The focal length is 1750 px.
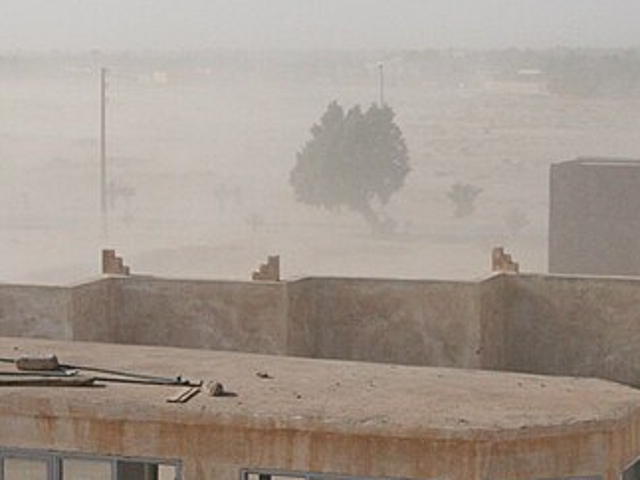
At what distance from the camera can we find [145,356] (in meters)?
17.1

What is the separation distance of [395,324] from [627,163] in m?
27.3

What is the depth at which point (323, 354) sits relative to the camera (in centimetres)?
2759

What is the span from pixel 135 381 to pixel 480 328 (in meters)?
11.8

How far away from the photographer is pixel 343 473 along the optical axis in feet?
45.2

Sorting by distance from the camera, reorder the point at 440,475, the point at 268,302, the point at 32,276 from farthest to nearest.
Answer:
the point at 32,276
the point at 268,302
the point at 440,475

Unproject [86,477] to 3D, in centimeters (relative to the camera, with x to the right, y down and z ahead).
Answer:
(-196, 199, 1475)

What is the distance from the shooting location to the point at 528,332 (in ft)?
89.7

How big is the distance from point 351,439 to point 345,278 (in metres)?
13.4

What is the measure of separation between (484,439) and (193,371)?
3652 mm

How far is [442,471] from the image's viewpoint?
13540 millimetres

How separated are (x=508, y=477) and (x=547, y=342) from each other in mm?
13859

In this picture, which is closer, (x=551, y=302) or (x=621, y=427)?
(x=621, y=427)

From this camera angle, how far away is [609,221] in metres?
51.3

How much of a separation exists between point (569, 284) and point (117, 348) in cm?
1106

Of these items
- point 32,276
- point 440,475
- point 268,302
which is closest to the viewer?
point 440,475

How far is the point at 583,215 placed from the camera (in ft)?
169

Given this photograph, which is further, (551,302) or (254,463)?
(551,302)

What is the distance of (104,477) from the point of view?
14.6 metres

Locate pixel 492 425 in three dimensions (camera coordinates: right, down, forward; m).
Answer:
(1.33, 1.43, 13.53)

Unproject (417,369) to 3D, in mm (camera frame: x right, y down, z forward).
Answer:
(918, 1226, 16546)

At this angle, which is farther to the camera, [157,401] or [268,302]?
[268,302]

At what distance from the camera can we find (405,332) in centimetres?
2700
